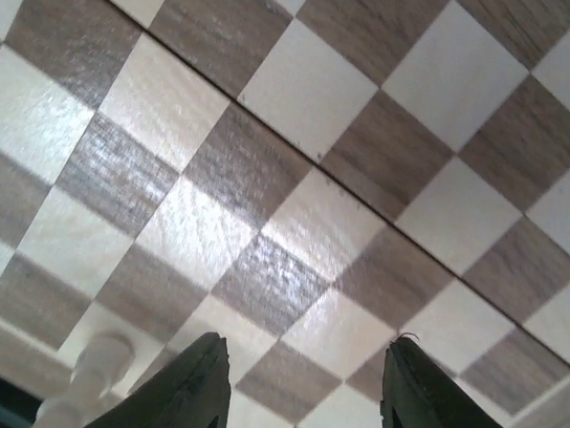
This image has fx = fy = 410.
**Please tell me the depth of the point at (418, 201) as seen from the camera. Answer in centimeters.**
Approx. 12.7 cm

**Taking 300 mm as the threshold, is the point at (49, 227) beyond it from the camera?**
No

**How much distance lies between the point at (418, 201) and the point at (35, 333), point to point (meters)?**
Approx. 0.147 m

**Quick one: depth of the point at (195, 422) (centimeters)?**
Approx. 7.2 cm

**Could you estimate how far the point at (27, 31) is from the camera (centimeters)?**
Approx. 11.9 cm

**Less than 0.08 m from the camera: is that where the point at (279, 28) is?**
No

